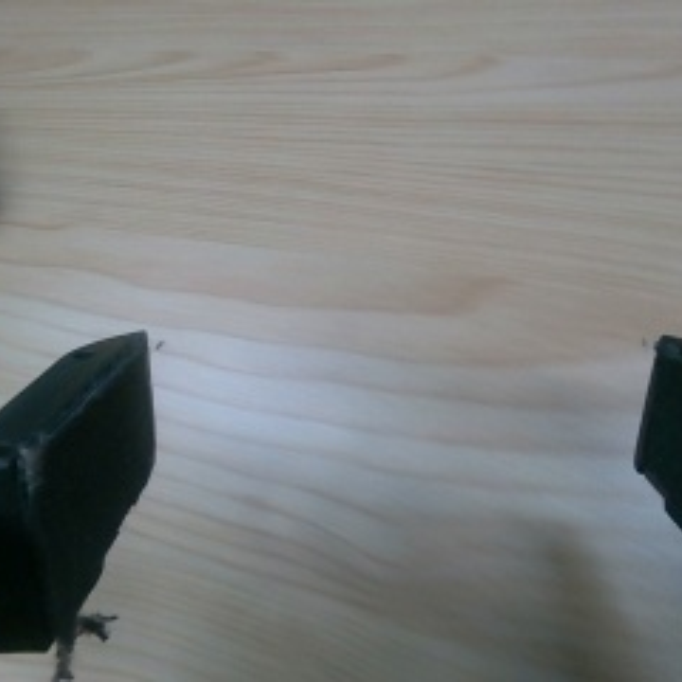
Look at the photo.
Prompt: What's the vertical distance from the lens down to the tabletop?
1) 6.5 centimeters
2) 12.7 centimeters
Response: 2

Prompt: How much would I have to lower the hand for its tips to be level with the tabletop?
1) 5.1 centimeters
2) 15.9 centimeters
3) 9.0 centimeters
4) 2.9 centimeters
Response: 4

